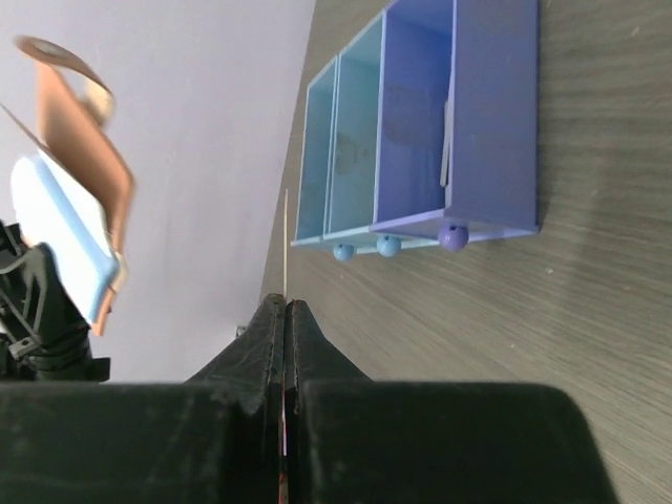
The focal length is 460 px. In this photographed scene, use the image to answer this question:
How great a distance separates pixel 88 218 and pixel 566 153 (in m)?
0.28

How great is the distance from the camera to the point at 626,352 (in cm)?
23.5

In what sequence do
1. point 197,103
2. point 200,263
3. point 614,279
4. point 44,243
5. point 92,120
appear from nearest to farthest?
1. point 92,120
2. point 614,279
3. point 44,243
4. point 197,103
5. point 200,263

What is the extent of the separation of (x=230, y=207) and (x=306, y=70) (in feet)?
0.85

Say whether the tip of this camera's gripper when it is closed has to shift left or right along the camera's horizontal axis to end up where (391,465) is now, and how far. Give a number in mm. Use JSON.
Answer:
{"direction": "right", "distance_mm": 20}

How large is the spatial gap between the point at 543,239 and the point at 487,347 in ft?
0.26

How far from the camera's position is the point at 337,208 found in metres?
0.39

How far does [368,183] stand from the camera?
404 millimetres

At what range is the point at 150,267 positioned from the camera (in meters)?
0.76

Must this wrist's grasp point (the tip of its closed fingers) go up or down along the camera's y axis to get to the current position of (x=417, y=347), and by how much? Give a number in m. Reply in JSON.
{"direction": "down", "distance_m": 0.061}

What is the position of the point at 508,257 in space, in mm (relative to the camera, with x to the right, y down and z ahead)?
(112, 4, 307)

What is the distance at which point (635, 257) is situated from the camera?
0.24m

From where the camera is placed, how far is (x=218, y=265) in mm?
803

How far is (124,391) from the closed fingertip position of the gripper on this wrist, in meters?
0.12

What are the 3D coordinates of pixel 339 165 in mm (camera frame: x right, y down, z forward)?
(2, -75, 393)

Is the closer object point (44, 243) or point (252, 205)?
point (44, 243)

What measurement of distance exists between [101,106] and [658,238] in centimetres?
27.9

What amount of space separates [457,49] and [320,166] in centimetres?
22.1

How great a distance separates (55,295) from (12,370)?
5.33 inches

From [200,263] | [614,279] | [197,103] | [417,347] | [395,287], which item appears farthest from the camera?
[200,263]

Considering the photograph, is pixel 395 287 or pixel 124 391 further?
pixel 395 287

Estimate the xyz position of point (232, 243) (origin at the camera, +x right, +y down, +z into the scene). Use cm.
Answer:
(-18.6, -1.6, 80.1)

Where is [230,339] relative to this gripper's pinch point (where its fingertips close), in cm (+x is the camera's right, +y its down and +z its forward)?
(-18.7, 15.1, 70.7)

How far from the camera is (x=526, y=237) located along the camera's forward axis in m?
0.29

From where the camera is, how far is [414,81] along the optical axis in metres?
0.34

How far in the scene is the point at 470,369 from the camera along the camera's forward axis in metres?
0.32
